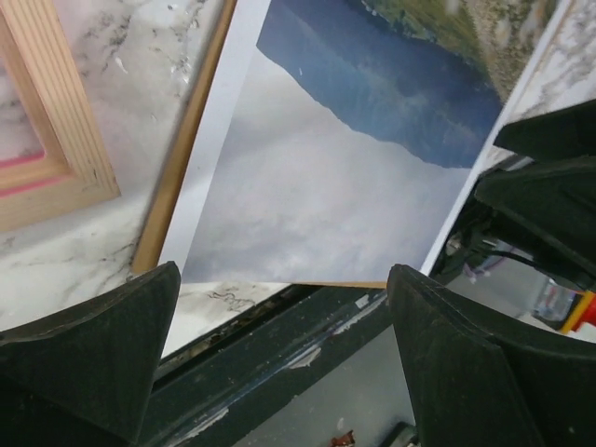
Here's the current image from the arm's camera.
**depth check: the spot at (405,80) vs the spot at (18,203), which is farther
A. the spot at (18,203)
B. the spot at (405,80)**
B. the spot at (405,80)

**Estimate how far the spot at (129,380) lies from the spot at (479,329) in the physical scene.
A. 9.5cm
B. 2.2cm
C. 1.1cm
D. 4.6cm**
A. 9.5cm

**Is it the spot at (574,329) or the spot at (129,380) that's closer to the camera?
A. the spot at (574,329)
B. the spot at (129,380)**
B. the spot at (129,380)

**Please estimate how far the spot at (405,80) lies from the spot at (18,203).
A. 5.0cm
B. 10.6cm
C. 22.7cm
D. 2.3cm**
C. 22.7cm

